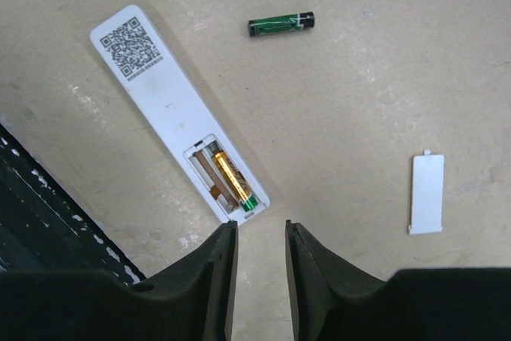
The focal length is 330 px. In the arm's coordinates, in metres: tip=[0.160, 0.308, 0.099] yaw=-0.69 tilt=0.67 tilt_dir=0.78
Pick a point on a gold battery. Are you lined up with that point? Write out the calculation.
Gold battery: at (231, 179)
Where the gripper would land if lowered vertically: (254, 191)
Offset right in the image: about -0.015 m
Offset up in the image: about 0.007 m
Image right, in the arm's axes = (cos(yaw), sin(yaw)) = (cos(-0.69), sin(-0.69)) = (0.771, -0.637)
Image up, in the arm's axes = (-sin(yaw), cos(yaw)) = (0.637, 0.771)
Move = offset right * image right + offset up * image up = -0.015 * (0.771, -0.637) + 0.007 * (0.637, 0.771) = (-0.007, 0.015) m
Goal = tip + move = (0.160, 0.308) + (-0.007, 0.015) = (0.153, 0.323) m
Length of the move = sqrt((-0.007)^2 + 0.015^2) = 0.017 m
Lined up (within 0.02 m)? 0.017 < 0.02, so yes
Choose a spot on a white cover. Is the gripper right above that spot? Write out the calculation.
White cover: at (426, 194)
Where the gripper would land if lowered vertically: (254, 191)
Offset right in the image: about 0.131 m
Offset up in the image: about -0.009 m
Image right, in the arm's axes = (cos(yaw), sin(yaw)) = (cos(-0.69), sin(-0.69)) = (0.771, -0.637)
Image up, in the arm's axes = (-sin(yaw), cos(yaw)) = (0.637, 0.771)
Move = offset right * image right + offset up * image up = 0.131 * (0.771, -0.637) + (-0.009) * (0.637, 0.771) = (0.095, -0.090) m
Goal = tip + move = (0.160, 0.308) + (0.095, -0.090) = (0.255, 0.218) m
Length of the move = sqrt(0.095^2 + (-0.090)^2) = 0.131 m
Lined up (within 0.02 m)? 0.131 >= 0.02, so no
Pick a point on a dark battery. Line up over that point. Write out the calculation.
Dark battery: at (280, 25)
Where the gripper would land if lowered vertically: (254, 191)
Offset right in the image: about 0.017 m
Offset up in the image: about 0.106 m
Image right, in the arm's axes = (cos(yaw), sin(yaw)) = (cos(-0.69), sin(-0.69)) = (0.771, -0.637)
Image up, in the arm's axes = (-sin(yaw), cos(yaw)) = (0.637, 0.771)
Move = offset right * image right + offset up * image up = 0.017 * (0.771, -0.637) + 0.106 * (0.637, 0.771) = (0.081, 0.071) m
Goal = tip + move = (0.160, 0.308) + (0.081, 0.071) = (0.241, 0.379) m
Length of the move = sqrt(0.081^2 + 0.071^2) = 0.108 m
Lined up before the move (within 0.02 m)? 0.108 >= 0.02, so no
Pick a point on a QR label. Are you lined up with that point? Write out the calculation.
QR label: at (130, 44)
Where the gripper would land if lowered vertically: (254, 191)
Offset right in the image: about -0.073 m
Offset up in the image: about 0.089 m
Image right, in the arm's axes = (cos(yaw), sin(yaw)) = (cos(-0.69), sin(-0.69)) = (0.771, -0.637)
Image up, in the arm's axes = (-sin(yaw), cos(yaw)) = (0.637, 0.771)
Move = offset right * image right + offset up * image up = -0.073 * (0.771, -0.637) + 0.089 * (0.637, 0.771) = (0.000, 0.115) m
Goal = tip + move = (0.160, 0.308) + (0.000, 0.115) = (0.160, 0.423) m
Length of the move = sqrt(0.000^2 + 0.115^2) = 0.115 m
Lined up (within 0.02 m)? 0.115 >= 0.02, so no
